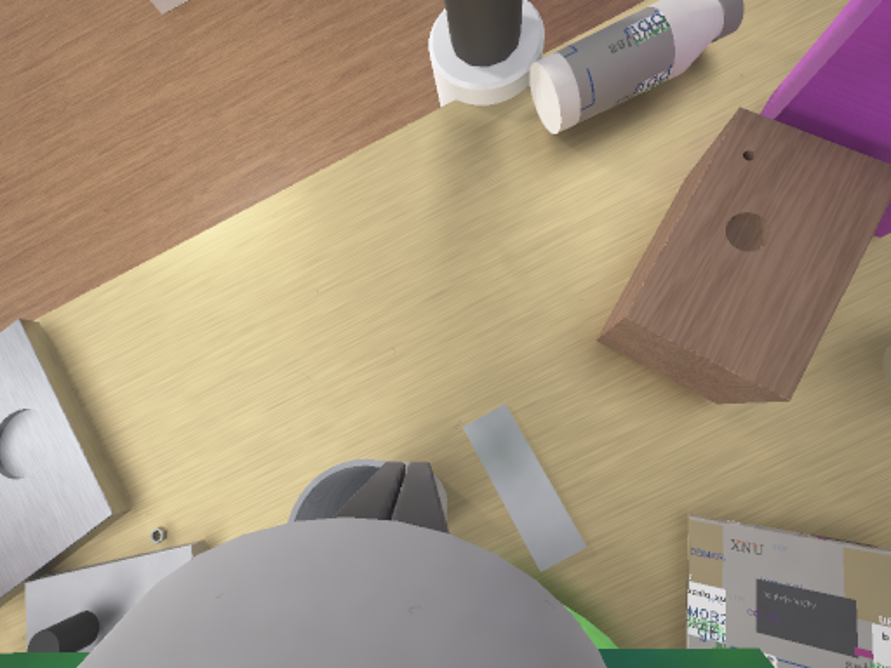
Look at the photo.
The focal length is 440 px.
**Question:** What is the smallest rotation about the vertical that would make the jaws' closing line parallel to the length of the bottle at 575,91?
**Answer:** 24°

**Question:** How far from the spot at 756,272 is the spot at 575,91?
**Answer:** 0.166 m

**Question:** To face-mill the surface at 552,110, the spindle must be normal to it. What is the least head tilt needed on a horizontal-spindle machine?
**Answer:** 1°

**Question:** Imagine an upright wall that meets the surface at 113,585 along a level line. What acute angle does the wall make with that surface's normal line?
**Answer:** 0°

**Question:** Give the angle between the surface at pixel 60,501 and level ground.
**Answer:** 0°

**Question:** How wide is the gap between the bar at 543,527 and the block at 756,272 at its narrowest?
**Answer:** 0.077 m

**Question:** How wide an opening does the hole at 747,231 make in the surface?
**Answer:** 0.022 m

